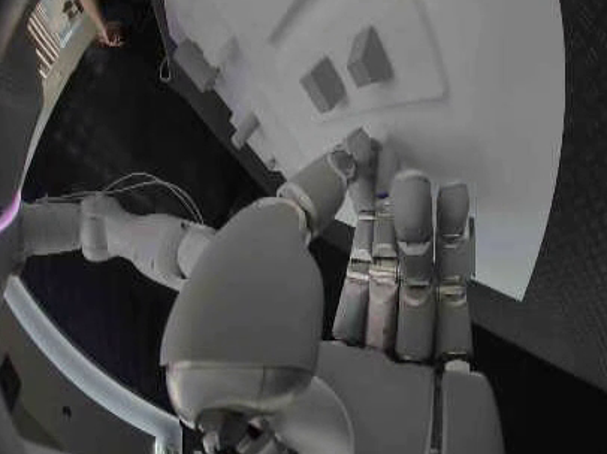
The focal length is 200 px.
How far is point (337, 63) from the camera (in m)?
0.098
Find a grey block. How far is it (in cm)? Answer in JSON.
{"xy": [323, 85], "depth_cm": 10.0}
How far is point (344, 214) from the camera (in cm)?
27.8
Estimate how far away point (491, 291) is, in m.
0.161
